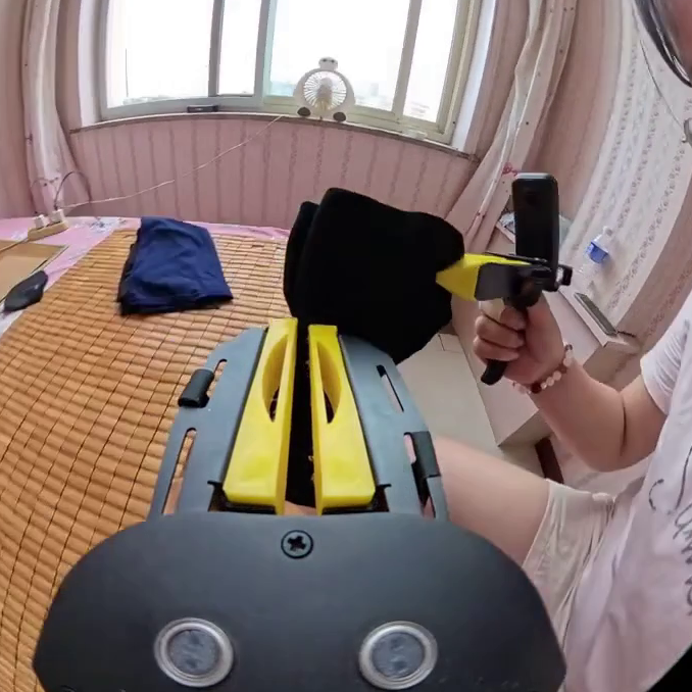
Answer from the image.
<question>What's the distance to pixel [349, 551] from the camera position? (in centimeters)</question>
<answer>4.9</answer>
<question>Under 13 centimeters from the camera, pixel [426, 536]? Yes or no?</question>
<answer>yes</answer>
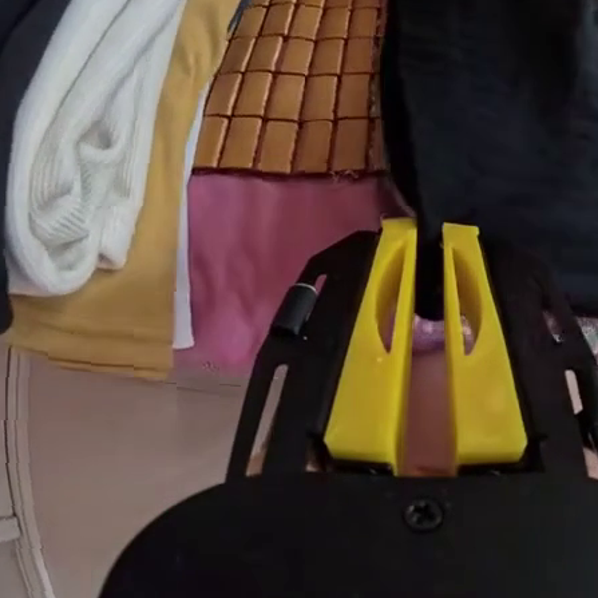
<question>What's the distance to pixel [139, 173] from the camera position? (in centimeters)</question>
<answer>18.1</answer>
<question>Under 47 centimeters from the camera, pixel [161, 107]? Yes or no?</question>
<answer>yes</answer>
